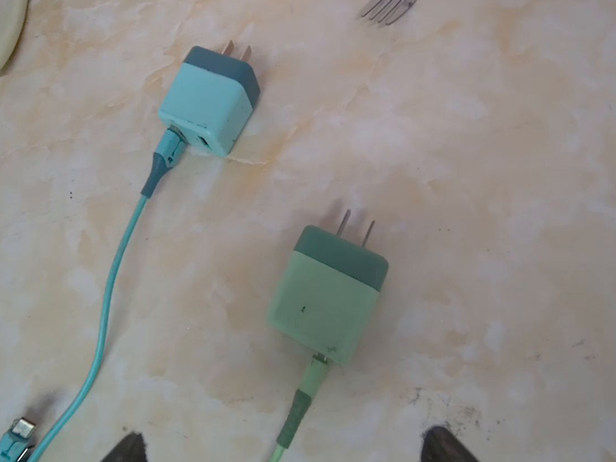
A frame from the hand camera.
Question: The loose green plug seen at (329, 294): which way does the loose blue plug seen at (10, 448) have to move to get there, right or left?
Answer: right

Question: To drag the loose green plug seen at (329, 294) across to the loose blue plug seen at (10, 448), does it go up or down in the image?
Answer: down

